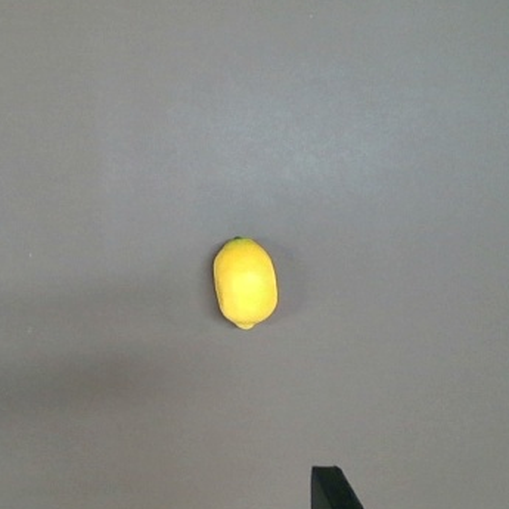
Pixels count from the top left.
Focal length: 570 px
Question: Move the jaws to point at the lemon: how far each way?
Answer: Right by 7.6 cm, up by 1.3 cm.

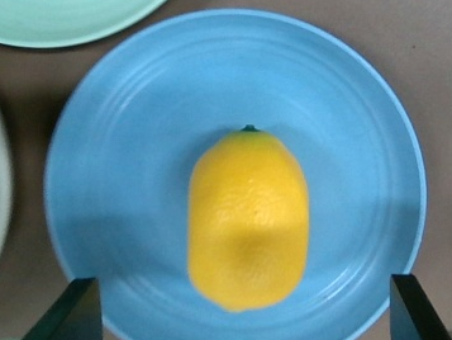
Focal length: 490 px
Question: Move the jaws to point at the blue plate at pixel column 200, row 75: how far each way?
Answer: Left by 2.9 cm, up by 6.4 cm.

